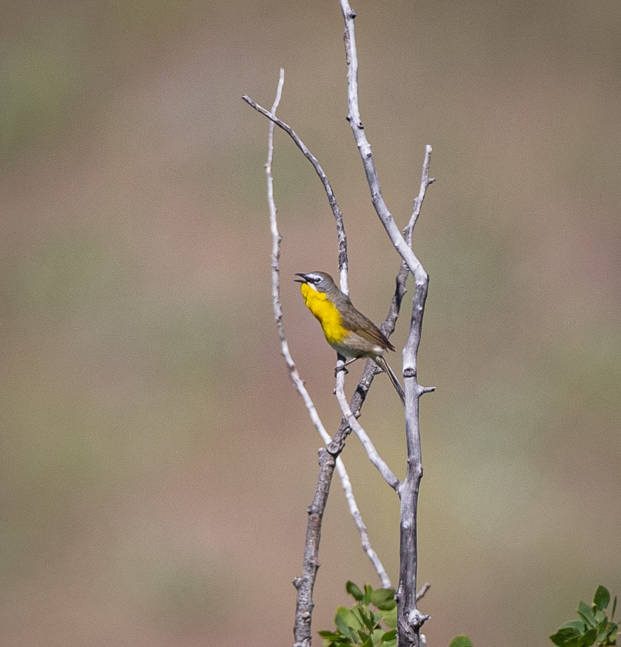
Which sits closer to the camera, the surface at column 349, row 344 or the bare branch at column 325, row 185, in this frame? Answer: bare branch at column 325, row 185
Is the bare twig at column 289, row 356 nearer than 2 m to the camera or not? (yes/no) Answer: yes
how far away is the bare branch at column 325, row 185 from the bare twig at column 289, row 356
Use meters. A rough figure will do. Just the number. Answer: 0.2
